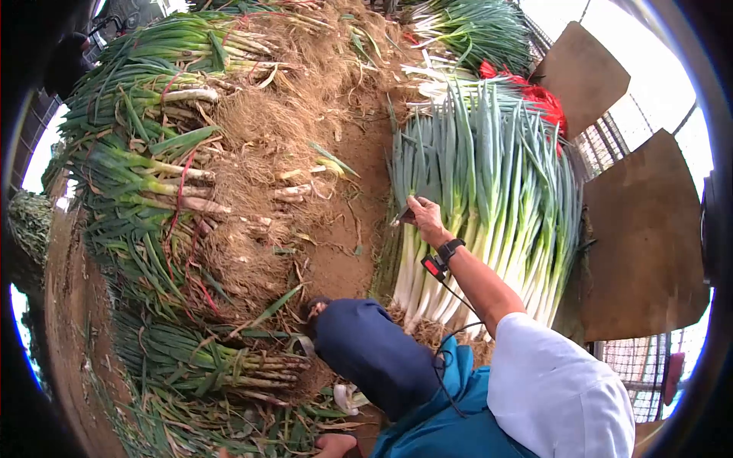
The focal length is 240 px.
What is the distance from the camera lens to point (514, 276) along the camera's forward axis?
2.000 ft

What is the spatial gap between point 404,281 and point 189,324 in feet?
2.872

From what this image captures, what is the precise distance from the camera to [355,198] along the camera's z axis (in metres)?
0.909

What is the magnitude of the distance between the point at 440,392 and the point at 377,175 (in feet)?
2.630

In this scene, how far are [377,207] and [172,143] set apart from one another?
0.726m

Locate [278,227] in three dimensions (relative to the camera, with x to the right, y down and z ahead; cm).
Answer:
(-25.3, -0.1, 67.0)

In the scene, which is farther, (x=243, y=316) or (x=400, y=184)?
(x=400, y=184)

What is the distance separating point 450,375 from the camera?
363 mm

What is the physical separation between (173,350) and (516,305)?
3.391 feet

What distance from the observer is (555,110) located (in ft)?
3.257

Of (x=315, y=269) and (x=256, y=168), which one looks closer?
(x=256, y=168)

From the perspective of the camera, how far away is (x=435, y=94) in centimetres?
102.3

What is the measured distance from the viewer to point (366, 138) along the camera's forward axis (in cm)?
102.2

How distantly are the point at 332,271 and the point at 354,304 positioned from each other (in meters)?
0.499

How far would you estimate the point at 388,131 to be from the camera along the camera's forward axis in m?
1.056

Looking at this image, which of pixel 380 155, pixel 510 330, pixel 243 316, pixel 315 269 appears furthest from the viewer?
pixel 380 155

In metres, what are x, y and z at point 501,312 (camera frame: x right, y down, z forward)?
(0.234, 0.144, 0.327)

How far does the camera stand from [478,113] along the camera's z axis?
69.7cm

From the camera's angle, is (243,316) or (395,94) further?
(395,94)

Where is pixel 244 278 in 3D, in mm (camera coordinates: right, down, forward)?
(-373, 161, 659)

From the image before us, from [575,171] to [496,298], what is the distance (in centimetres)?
143.2

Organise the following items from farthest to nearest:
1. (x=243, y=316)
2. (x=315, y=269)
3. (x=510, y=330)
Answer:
1. (x=315, y=269)
2. (x=243, y=316)
3. (x=510, y=330)

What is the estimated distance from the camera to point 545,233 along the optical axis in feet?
2.136
